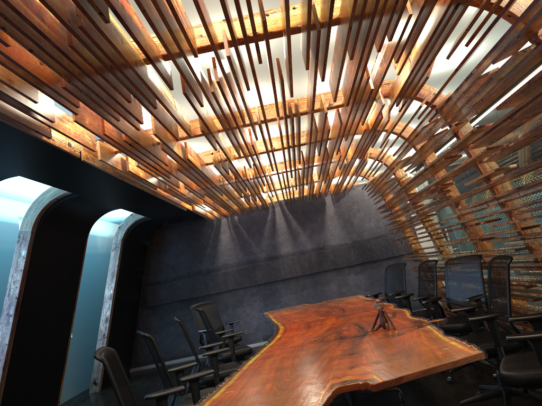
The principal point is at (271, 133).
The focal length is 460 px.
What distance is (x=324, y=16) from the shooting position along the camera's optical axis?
9.99ft

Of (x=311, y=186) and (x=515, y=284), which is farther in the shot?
(x=311, y=186)

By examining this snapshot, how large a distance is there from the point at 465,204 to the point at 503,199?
185cm

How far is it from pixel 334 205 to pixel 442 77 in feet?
17.7

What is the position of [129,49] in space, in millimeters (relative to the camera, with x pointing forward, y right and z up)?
(2998, -914, 540)

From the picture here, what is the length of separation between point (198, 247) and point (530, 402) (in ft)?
26.4

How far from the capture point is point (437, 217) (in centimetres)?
991

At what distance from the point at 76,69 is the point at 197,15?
1.16 metres

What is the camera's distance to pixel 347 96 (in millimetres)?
4449

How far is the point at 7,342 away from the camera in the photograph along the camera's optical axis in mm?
5962

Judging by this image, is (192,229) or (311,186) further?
(192,229)

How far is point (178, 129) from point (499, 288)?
3582mm

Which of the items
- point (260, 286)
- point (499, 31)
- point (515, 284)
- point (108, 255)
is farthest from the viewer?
point (108, 255)

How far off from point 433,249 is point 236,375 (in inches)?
323

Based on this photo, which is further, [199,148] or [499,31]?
[199,148]

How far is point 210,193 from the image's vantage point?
7769mm

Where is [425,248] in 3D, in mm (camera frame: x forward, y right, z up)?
(7602, 2536, -1890)

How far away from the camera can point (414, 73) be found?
4.19m

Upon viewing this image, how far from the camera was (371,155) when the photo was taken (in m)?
8.02

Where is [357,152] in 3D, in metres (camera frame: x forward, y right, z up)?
(6.99, 1.30, -0.29)

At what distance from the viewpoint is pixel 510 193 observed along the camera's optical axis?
4173 mm

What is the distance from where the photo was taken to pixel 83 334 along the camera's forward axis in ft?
31.6

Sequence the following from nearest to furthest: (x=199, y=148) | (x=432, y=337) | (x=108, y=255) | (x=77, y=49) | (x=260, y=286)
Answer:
1. (x=77, y=49)
2. (x=432, y=337)
3. (x=199, y=148)
4. (x=260, y=286)
5. (x=108, y=255)
